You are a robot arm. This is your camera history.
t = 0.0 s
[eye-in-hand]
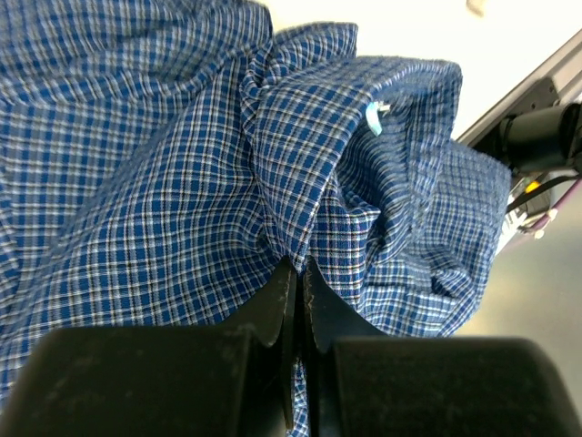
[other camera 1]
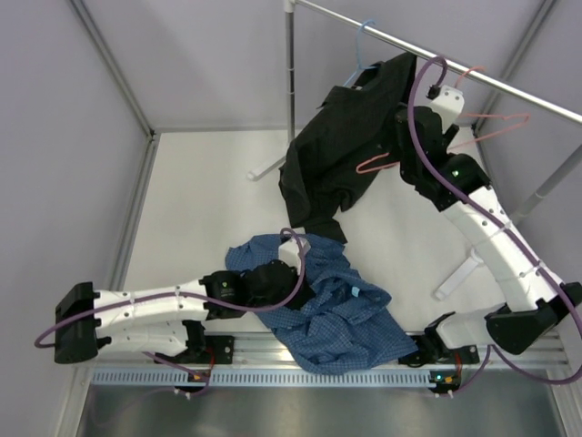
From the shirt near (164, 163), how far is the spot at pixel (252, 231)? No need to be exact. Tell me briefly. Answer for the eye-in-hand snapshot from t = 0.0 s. Roughly 5 cm in a straight line.
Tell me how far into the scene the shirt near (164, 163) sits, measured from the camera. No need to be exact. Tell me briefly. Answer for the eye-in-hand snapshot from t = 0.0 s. Maybe 17 cm.
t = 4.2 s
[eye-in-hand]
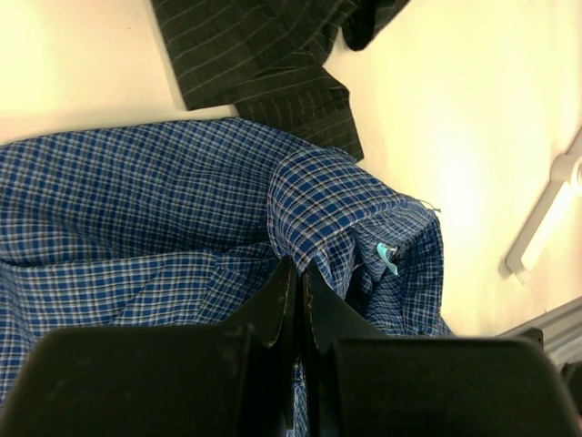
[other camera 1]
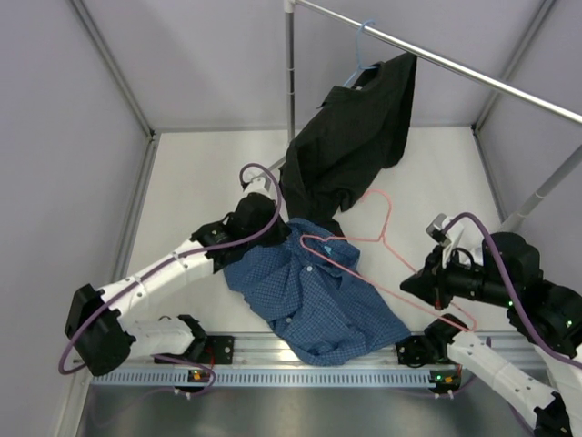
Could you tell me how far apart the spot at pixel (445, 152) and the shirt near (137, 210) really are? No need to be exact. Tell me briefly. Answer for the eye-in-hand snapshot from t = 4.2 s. Looks like 33 cm.
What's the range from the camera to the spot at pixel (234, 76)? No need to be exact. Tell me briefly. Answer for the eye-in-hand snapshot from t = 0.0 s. Depth: 19 cm.
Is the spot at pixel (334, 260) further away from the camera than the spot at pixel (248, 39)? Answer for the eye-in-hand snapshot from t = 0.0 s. No.
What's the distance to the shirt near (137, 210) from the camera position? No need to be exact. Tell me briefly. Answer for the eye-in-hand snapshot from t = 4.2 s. 25 cm from the camera.
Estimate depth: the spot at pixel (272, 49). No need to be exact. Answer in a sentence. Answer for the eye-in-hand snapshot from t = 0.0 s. That's 19 cm.
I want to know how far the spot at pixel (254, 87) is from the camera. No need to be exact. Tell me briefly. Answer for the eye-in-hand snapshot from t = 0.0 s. Approximately 17 cm.
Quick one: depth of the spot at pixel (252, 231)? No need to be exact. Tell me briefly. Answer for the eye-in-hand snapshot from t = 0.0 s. Somewhere near 19 cm.
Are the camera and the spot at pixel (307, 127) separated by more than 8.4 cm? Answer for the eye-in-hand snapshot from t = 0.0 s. Yes.
